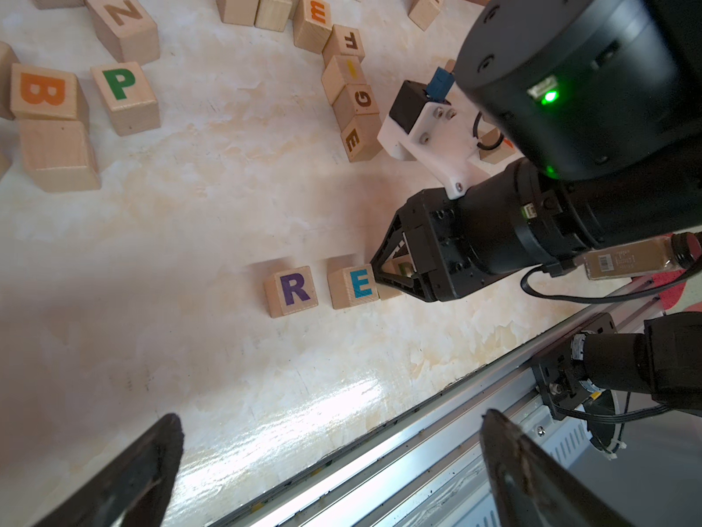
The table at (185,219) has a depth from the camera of 8.2 inches.
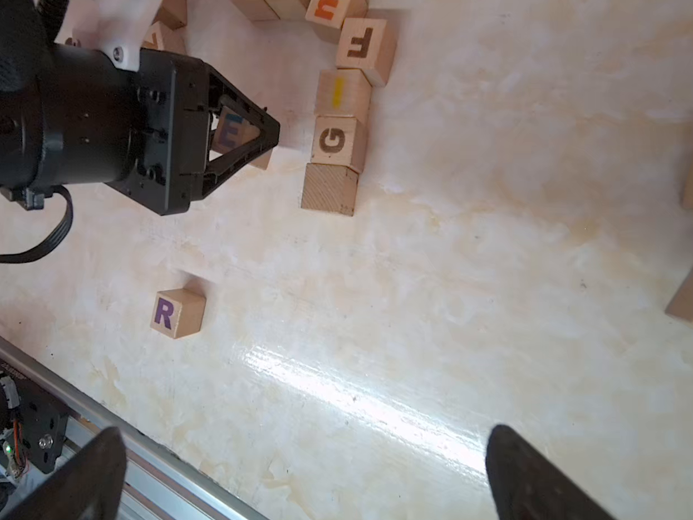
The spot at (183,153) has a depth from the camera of 6.1 inches.
